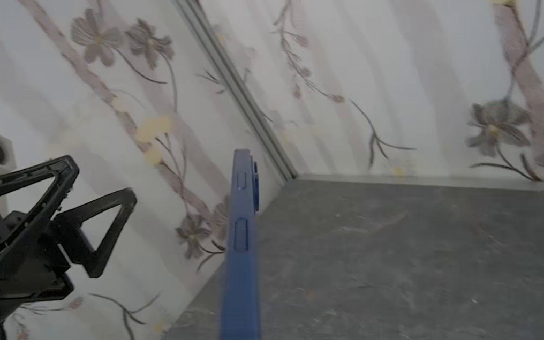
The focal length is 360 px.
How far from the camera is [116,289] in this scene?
0.729 m

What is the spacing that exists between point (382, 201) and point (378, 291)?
0.651 feet

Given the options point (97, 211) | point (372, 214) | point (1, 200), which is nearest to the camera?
point (1, 200)

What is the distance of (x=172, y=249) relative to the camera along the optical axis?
2.658ft

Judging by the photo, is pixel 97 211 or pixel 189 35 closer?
pixel 97 211

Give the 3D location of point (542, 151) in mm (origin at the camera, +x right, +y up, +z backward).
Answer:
(395, 24, -573)

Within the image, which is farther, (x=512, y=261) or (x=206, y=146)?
(x=206, y=146)

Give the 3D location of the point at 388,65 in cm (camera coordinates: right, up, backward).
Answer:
(19.4, 16.5, -64.1)

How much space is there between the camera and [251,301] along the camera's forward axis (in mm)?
74

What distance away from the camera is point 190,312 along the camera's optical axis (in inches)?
29.74

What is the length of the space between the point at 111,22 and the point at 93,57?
7.8 cm

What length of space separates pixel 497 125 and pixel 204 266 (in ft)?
2.102

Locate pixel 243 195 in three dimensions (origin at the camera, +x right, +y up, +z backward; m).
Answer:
(-0.010, -0.008, -0.126)

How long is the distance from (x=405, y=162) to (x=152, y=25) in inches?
23.05

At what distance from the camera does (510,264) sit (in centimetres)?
49.4

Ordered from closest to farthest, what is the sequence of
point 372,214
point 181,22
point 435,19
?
point 435,19, point 372,214, point 181,22

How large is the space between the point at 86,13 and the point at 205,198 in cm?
44.0

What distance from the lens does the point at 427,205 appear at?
0.648m

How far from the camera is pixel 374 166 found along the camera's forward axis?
0.804 meters

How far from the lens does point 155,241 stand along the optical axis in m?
0.784

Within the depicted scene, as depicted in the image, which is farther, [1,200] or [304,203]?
[304,203]

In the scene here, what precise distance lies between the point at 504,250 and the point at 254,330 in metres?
0.549

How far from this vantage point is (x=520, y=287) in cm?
46.6
